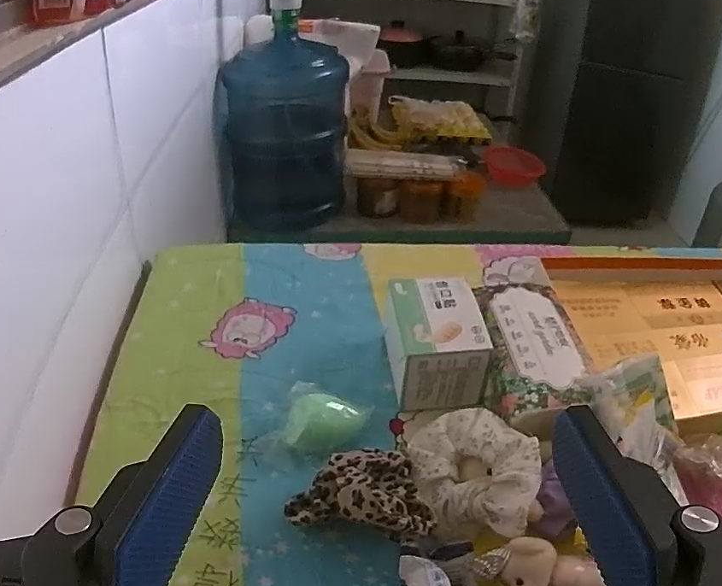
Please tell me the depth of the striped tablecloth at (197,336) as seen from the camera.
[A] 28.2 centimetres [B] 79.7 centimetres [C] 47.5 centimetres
C

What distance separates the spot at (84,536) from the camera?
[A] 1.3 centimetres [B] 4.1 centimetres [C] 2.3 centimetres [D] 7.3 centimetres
D

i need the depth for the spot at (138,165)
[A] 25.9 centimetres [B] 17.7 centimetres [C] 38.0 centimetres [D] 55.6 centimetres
D

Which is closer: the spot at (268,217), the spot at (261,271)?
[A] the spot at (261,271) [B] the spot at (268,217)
A

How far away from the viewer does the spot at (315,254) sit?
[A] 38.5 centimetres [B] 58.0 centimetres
B

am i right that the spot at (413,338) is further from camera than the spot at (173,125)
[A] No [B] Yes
A

